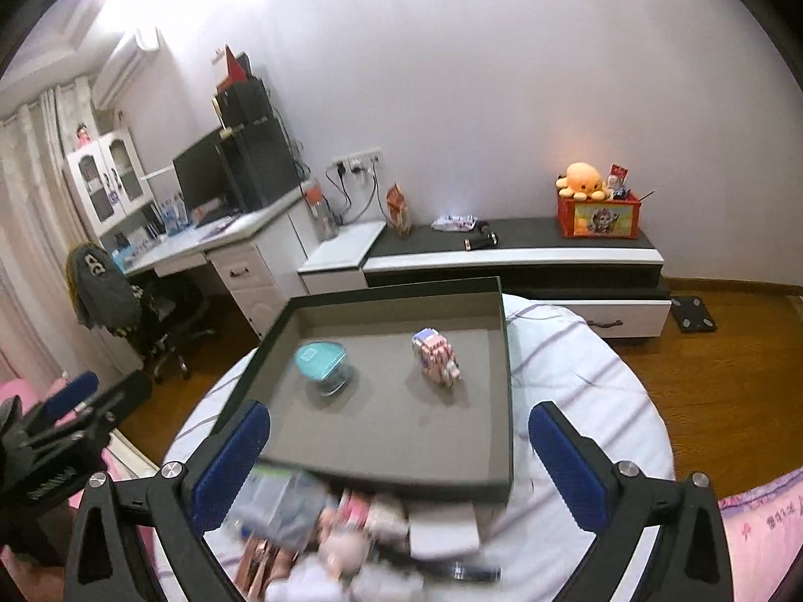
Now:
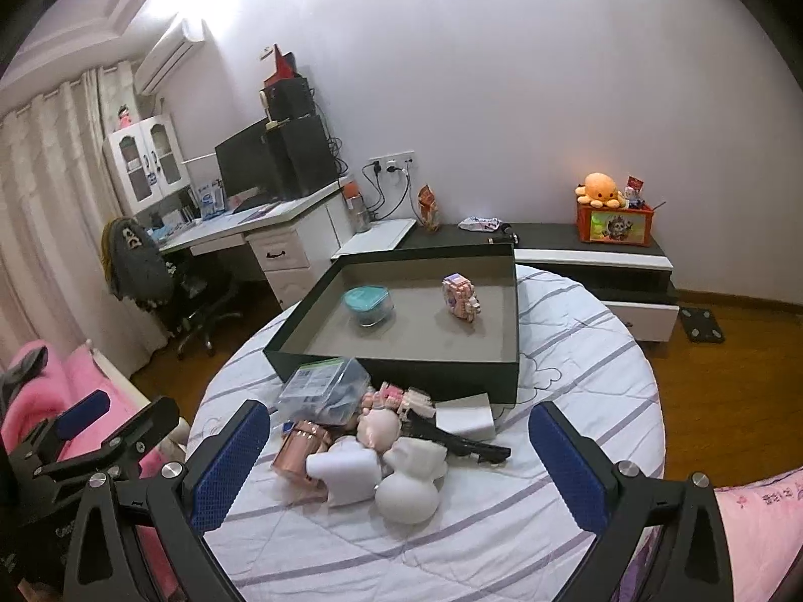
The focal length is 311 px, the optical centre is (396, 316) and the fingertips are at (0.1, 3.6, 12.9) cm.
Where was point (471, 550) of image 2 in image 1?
out of view
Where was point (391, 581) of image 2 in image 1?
out of view
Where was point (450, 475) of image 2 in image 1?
[429, 598]
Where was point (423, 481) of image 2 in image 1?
out of view
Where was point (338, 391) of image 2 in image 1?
[291, 507]
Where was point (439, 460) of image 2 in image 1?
[415, 594]
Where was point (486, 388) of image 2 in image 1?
[470, 495]
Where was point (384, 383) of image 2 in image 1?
[346, 492]
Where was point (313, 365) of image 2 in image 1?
[260, 470]
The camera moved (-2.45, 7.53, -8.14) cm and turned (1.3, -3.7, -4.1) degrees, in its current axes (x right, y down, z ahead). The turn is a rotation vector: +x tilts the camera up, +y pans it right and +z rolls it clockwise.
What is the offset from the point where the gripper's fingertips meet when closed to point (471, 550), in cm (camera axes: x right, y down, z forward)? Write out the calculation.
In image 1: out of view, so can't triangulate
Estimated depth ≈ 17.2 cm
Right of the camera ≈ 5.4 cm
Down from the camera ≈ 16.9 cm
From the fingertips = (right, down, depth) - fingertips = (5.4, 16.9, 17.2) - (0.1, 3.6, 12.9) = (5.3, 13.3, 4.3) cm
Would the fingertips close on that exact spot? no
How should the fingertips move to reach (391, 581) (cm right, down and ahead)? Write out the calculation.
In image 1: out of view, so can't triangulate
Estimated depth ≈ 16.3 cm
Right of the camera ≈ -0.4 cm
Down from the camera ≈ 19.1 cm
From the fingertips = (right, down, depth) - fingertips = (-0.4, 19.1, 16.3) - (0.1, 3.6, 12.9) = (-0.5, 15.5, 3.4) cm
Would the fingertips close on that exact spot? no
